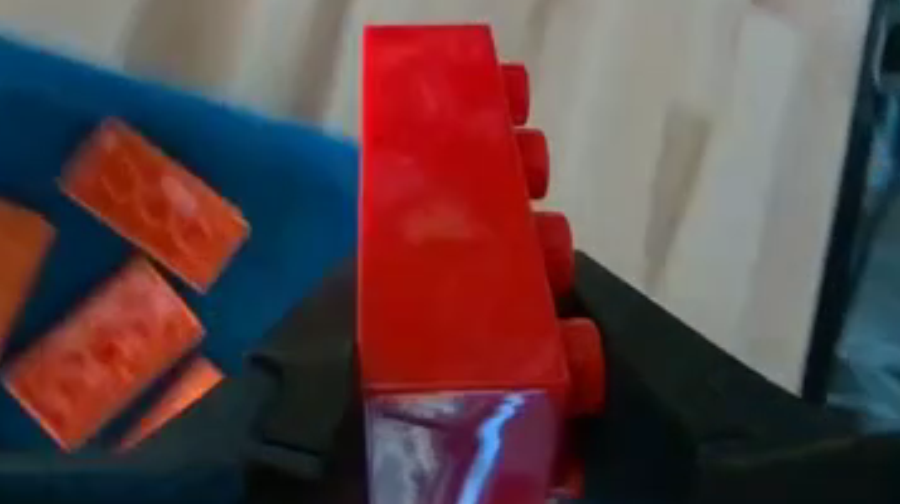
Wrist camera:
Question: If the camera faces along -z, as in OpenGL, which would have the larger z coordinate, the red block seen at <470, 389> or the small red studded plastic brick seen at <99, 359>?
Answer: the red block

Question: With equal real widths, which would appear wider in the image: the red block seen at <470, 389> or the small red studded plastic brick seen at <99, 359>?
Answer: the red block

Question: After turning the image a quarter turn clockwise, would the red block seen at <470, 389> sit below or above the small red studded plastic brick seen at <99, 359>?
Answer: below

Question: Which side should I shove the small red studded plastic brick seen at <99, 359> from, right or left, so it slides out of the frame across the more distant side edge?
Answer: left

